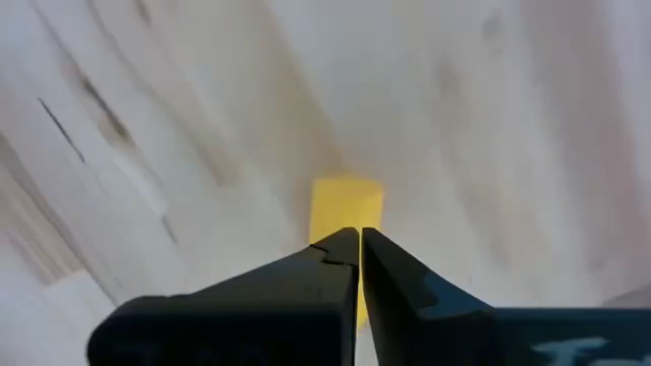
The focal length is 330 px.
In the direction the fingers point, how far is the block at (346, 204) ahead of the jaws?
~4.1 cm
